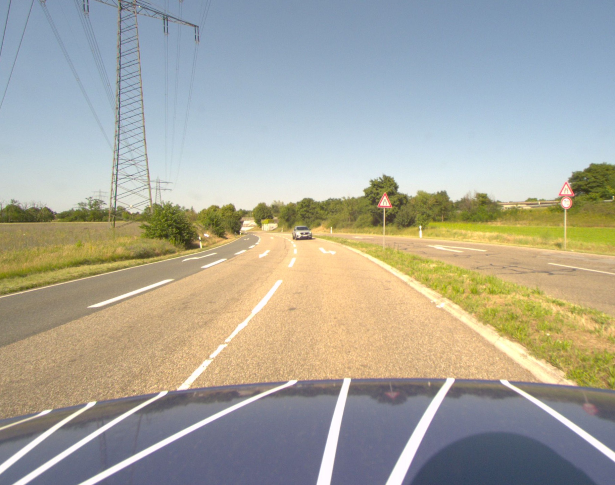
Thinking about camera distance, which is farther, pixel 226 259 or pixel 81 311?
pixel 226 259

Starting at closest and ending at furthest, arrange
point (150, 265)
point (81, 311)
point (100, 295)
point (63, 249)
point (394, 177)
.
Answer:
point (81, 311), point (100, 295), point (150, 265), point (63, 249), point (394, 177)

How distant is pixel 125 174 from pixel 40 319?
205 ft

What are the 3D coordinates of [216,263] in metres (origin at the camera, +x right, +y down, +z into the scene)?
(-4.15, 0.96, 15.28)

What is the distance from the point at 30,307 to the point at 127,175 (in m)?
60.9

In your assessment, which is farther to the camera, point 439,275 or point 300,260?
point 300,260

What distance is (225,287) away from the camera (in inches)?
352

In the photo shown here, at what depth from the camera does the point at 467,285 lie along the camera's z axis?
6592mm

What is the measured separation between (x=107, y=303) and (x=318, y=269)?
6209 mm

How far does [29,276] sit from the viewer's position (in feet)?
40.4

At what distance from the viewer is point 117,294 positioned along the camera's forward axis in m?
8.96

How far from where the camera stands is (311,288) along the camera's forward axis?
824cm

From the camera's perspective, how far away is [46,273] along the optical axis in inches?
513

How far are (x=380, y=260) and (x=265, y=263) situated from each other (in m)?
5.39

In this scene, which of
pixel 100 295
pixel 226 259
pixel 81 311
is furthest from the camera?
pixel 226 259

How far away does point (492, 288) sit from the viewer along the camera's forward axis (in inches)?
239

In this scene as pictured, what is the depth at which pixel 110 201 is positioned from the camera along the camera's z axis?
55.7 m

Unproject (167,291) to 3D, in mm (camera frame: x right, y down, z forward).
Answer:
(-3741, 1317, 9085)

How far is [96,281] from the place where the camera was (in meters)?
11.6

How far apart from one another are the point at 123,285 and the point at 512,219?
199ft

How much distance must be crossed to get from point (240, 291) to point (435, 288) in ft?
16.2

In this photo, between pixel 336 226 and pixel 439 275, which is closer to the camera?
pixel 439 275

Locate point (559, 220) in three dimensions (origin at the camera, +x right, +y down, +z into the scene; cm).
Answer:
(4127, -360, 4462)
